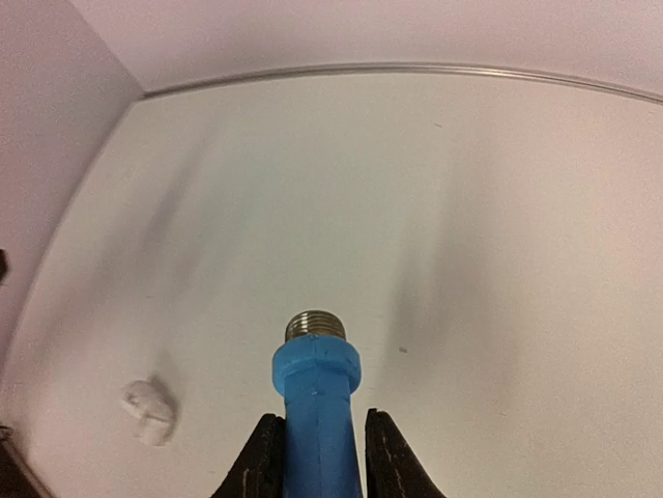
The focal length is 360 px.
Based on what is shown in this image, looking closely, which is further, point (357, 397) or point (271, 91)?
point (271, 91)

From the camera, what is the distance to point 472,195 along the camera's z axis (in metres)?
0.330

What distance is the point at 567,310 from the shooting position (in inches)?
10.02

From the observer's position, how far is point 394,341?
294 millimetres

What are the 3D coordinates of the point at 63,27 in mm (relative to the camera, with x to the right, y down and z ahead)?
(-511, -435, 475)

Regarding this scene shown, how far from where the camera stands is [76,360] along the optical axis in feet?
1.300

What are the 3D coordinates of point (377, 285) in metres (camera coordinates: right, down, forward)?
(0.048, 0.033, 0.320)

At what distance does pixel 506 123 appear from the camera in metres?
0.354

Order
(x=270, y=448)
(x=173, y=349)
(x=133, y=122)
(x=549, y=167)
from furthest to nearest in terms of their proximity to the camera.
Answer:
(x=133, y=122) → (x=173, y=349) → (x=549, y=167) → (x=270, y=448)

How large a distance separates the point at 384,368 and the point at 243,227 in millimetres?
220

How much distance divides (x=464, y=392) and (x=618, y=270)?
0.185m

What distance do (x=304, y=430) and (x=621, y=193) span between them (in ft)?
1.251

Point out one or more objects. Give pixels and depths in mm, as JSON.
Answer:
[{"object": "blue tap", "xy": [315, 389], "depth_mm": 88}]

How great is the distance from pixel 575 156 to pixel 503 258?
0.155 m

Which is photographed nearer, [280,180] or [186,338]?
[186,338]

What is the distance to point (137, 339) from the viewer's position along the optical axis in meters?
0.377

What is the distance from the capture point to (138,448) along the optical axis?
0.314m

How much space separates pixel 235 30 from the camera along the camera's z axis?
500 mm
